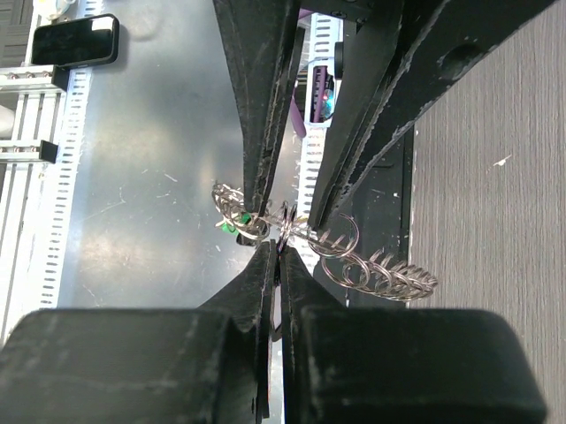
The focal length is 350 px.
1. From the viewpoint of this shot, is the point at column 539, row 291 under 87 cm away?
yep
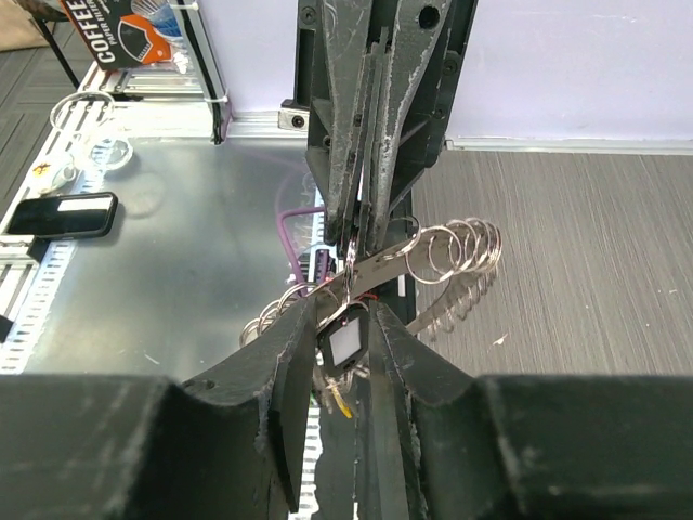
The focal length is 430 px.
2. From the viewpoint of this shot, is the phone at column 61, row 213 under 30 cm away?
nope
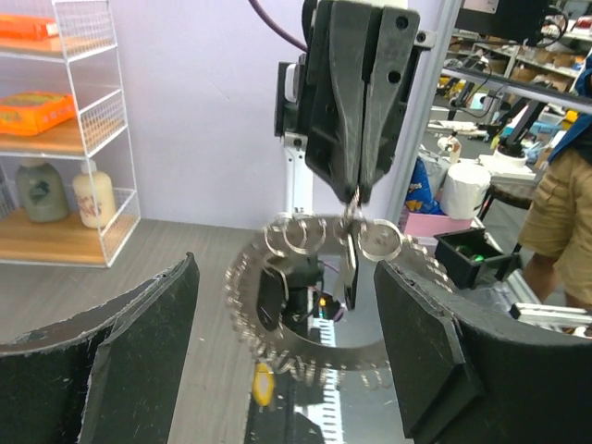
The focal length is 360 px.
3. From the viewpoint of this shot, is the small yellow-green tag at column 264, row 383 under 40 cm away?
nope
